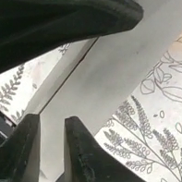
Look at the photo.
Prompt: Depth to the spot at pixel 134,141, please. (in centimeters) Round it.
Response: 26 centimeters, roughly.

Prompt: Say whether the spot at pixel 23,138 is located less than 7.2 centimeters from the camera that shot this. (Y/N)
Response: N

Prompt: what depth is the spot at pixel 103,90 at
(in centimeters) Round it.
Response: Maybe 16 centimeters.

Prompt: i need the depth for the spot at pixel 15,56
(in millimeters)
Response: That's 136 millimeters.

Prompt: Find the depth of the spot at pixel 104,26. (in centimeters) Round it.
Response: It's roughly 14 centimeters from the lens.

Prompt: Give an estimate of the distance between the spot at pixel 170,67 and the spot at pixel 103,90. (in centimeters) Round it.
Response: I'd say 9 centimeters.

